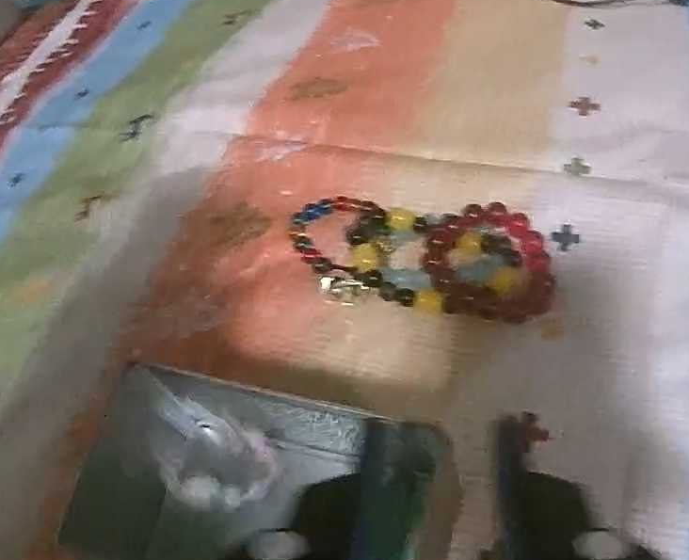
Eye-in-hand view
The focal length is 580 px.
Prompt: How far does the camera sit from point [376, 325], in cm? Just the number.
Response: 29.3

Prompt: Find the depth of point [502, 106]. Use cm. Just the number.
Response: 36.5

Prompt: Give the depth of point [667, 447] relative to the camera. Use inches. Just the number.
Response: 8.6

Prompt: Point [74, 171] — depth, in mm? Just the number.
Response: 438

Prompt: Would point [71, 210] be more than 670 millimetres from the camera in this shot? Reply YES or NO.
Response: NO

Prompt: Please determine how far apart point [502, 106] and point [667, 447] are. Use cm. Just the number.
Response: 24.4

